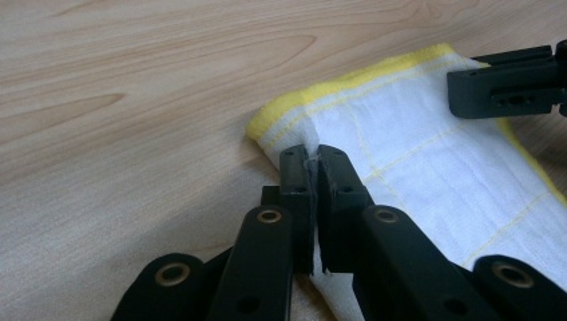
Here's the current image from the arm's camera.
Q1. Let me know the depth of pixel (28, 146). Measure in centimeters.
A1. 10 centimeters.

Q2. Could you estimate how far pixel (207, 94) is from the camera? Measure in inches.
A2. 5 inches.

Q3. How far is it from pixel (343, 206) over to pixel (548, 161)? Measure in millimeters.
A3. 161 millimeters.

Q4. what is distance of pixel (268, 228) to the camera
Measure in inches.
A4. 3 inches.

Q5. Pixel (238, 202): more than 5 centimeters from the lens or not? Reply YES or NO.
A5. YES.

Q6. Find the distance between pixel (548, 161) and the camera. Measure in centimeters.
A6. 16 centimeters.

